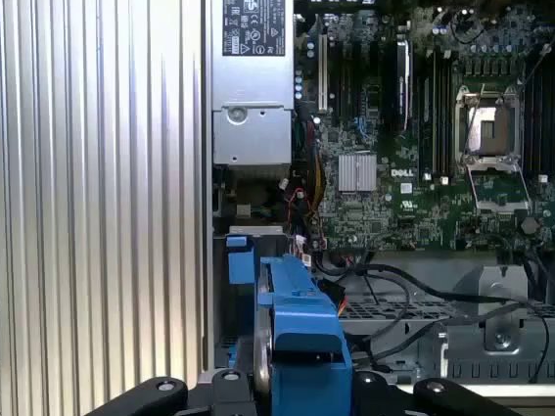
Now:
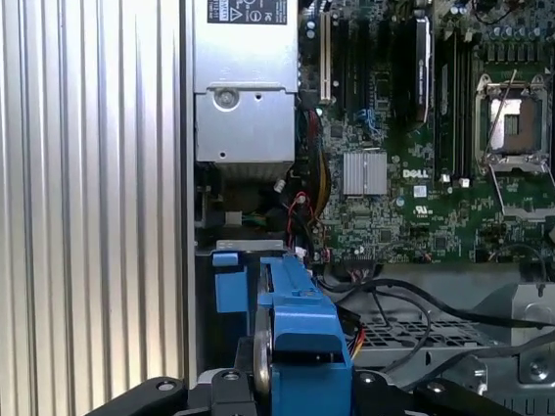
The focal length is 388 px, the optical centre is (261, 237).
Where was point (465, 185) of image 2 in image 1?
[444, 182]
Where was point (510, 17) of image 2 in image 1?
[485, 35]
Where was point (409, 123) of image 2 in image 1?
[393, 130]
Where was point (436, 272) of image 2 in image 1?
[421, 259]
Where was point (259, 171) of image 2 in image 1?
[265, 172]
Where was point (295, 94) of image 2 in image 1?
[291, 110]
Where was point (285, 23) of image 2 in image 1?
[283, 54]
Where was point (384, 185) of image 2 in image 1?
[374, 183]
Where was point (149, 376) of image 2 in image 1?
[172, 347]
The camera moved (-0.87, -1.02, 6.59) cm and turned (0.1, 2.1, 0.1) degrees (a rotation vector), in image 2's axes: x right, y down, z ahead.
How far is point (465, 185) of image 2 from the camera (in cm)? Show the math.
Same point in image 1: (444, 182)
Lens distortion: small
Corrected for the turn = (444, 182) rotated by (-0.1, -2.1, -0.1) degrees = (427, 183)
Shift in x = 427 - 465 = -38 px
Pixels from centre = 427 - 261 = 166 px
Depth = (focal length × move right - pixels from centre × move ahead) / shift = (388 × (-0.87) - 166 × 6.59) / (-38) = (-337.56 - 1093.94) / (-38) = -1431.5 / (-38) = 37.7 cm
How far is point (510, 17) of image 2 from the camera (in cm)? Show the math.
Same point in image 1: (485, 35)
Lens distortion: small
Corrected for the turn = (485, 35) rotated by (-0.1, -2.1, -0.1) degrees = (466, 40)
Shift in x = 466 - 510 = -44 px
Pixels from centre = 466 - 261 = 205 px
Depth = (focal length × move right - pixels from centre × move ahead) / shift = (388 × (-0.87) - 205 × 6.59) / (-44) = (-337.56 - 1350.95) / (-44) = -1688.51 / (-44) = 38.4 cm
